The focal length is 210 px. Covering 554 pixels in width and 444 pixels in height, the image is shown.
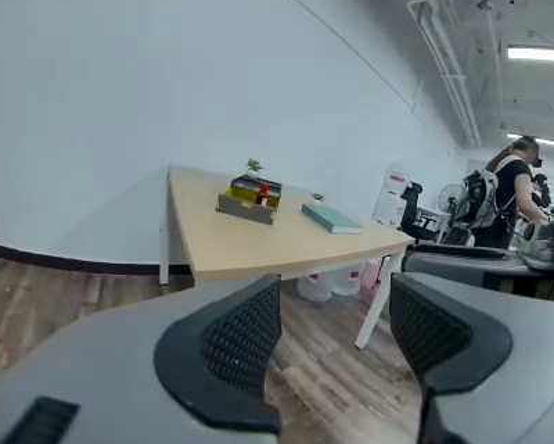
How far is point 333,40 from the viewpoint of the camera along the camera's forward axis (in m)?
1.317

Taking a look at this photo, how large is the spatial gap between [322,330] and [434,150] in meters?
3.774

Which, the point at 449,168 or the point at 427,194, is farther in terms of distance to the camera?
the point at 449,168

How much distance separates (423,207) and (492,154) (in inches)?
118.82

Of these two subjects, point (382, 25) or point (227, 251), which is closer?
point (227, 251)

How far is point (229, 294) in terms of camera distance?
0.088 metres

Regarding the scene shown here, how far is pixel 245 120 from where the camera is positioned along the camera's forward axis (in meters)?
1.334

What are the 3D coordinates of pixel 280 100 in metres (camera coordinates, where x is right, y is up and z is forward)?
(-0.012, 0.876, 1.382)

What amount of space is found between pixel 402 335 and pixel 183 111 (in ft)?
4.598

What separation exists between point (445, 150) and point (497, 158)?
3451 mm

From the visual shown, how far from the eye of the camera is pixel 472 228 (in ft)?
3.223

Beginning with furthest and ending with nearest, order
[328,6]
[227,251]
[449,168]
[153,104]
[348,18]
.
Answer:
[449,168], [348,18], [328,6], [153,104], [227,251]

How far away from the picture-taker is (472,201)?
106.8cm

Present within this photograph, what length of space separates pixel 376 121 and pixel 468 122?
10.060 feet

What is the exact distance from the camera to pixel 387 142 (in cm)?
220.6

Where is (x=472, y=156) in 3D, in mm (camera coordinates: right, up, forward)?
(5306, 1575, 3896)

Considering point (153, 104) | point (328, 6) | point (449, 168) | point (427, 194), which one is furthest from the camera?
point (449, 168)

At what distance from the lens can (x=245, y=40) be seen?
1077 mm

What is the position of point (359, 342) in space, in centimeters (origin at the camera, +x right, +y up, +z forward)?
(46.6, -77.9, 121.7)

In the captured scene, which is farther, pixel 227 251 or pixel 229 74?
pixel 229 74

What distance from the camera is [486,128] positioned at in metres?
3.395

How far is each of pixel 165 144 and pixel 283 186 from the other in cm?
84.0

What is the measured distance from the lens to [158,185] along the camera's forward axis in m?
1.254
